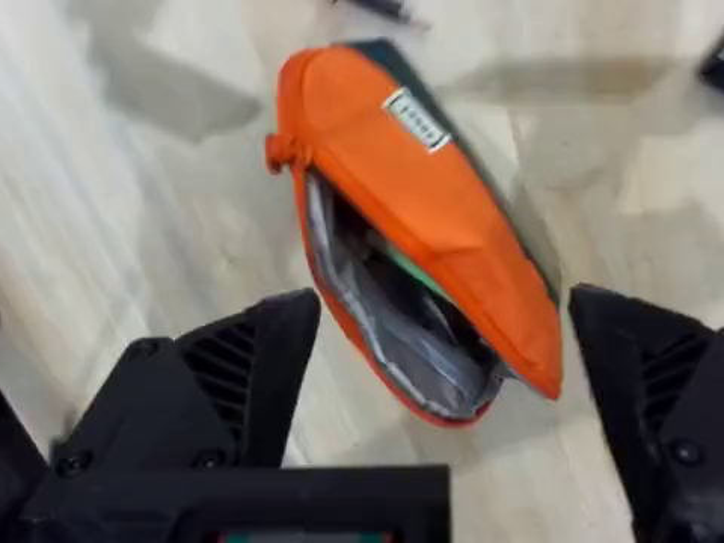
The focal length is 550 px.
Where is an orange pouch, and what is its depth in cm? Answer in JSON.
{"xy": [453, 249], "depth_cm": 27.8}
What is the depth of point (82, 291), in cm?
40.3
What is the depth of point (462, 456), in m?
0.418
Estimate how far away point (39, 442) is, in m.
0.459
